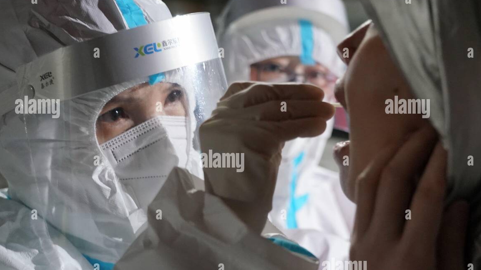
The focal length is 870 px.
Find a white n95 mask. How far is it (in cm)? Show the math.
Pixel: (149, 155)
Edge pixels: (122, 184), (184, 117)
Size in the image = √((184 - 122)² + (184 - 117)²) = 91 px
Actual size ≈ 8.4 cm
Distance = focal length · actual size / size in the image = 870 · 8.4 / 91 = 80.3 cm
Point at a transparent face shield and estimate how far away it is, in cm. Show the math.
Pixel: (110, 130)
Edge pixels: (38, 216), (207, 13)
Size in the image = √((207 - 38)² + (216 - 13)²) = 264 px
Actual size ≈ 24.5 cm
Distance = focal length · actual size / size in the image = 870 · 24.5 / 264 = 80.7 cm
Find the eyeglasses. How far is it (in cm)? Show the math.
Pixel: (292, 74)
Edge pixels: (252, 67), (335, 79)
Size in the image = √((335 - 252)² + (79 - 67)²) = 84 px
Actual size ≈ 14.5 cm
Distance = focal length · actual size / size in the image = 870 · 14.5 / 84 = 150.2 cm
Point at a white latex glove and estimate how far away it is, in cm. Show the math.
Pixel: (258, 140)
Edge pixels: (225, 202), (290, 83)
Size in the image = √((290 - 225)² + (202 - 83)²) = 136 px
Actual size ≈ 10.1 cm
Distance = focal length · actual size / size in the image = 870 · 10.1 / 136 = 64.6 cm
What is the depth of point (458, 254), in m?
0.585
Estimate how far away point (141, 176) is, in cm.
79.7
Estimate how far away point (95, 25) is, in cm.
81.2
